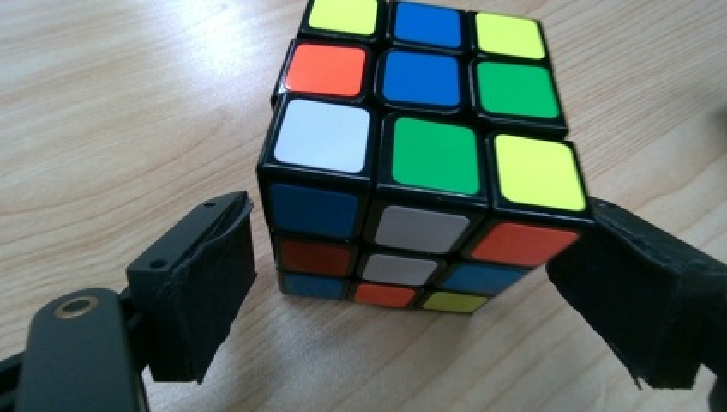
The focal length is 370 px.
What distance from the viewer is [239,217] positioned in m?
0.08

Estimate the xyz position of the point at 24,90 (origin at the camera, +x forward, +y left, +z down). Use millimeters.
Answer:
(138, 126, -43)

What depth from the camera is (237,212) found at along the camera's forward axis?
0.269 feet

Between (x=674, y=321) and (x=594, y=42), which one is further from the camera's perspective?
(x=594, y=42)

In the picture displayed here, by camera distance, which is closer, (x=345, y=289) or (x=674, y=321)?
(x=674, y=321)

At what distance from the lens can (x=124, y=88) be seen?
0.464 ft

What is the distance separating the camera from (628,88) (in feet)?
0.53

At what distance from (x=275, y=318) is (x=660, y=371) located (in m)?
0.09

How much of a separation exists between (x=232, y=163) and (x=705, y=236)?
16.4cm

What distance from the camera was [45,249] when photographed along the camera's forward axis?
0.11 m

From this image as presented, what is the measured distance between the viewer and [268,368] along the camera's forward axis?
3.83 inches

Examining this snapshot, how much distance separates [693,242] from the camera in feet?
0.41

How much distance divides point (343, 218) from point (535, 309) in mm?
79

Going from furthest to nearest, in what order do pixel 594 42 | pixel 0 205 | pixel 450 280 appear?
pixel 594 42 → pixel 0 205 → pixel 450 280

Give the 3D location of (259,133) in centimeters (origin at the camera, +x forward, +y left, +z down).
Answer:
(13.6, 3.8, -2.7)

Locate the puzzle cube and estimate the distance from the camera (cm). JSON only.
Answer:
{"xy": [420, 162], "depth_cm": 5.6}

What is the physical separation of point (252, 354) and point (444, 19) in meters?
0.09

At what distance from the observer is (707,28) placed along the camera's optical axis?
0.19m
